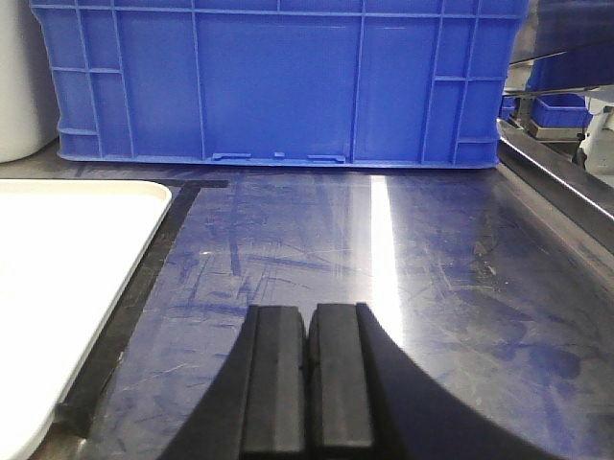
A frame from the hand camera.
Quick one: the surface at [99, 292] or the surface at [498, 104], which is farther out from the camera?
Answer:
The surface at [498, 104]
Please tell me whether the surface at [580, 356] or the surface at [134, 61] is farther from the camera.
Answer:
The surface at [134, 61]
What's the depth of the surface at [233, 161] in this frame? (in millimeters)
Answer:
442 mm
